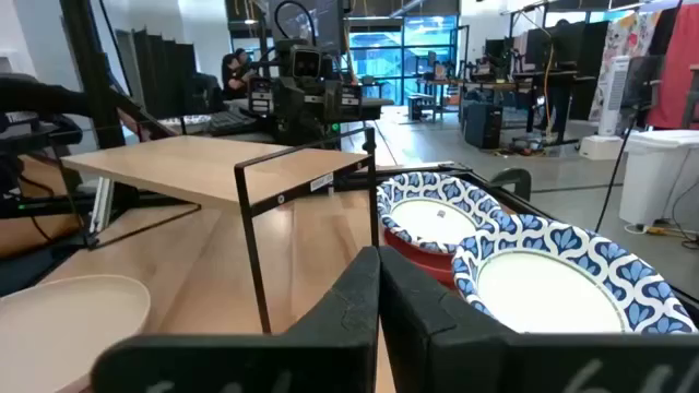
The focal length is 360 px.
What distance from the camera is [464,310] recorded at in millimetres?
67

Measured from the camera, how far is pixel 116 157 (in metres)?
0.493

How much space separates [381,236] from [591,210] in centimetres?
289.9

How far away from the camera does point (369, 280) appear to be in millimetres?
81

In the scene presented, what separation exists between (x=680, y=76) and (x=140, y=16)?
6563 millimetres

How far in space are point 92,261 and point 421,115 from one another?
5.678 m

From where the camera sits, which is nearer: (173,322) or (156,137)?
(173,322)

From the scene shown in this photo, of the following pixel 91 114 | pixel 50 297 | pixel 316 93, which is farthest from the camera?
pixel 91 114

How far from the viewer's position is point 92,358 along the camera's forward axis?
324 mm

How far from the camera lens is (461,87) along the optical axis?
17.775ft

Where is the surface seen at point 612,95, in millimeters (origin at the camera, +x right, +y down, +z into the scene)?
(3216, -1231, 4266)

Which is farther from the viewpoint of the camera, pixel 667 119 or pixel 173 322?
pixel 667 119

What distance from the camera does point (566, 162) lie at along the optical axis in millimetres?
4005

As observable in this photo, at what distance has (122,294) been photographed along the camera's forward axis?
0.390 meters

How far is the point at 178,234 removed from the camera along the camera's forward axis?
584 millimetres

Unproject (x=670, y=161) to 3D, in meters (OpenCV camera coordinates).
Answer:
(2.071, -0.231, 2.256)

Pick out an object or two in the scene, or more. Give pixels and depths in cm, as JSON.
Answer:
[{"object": "lone plate", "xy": [561, 286], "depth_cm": 35.7}]

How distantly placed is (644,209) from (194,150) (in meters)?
2.939
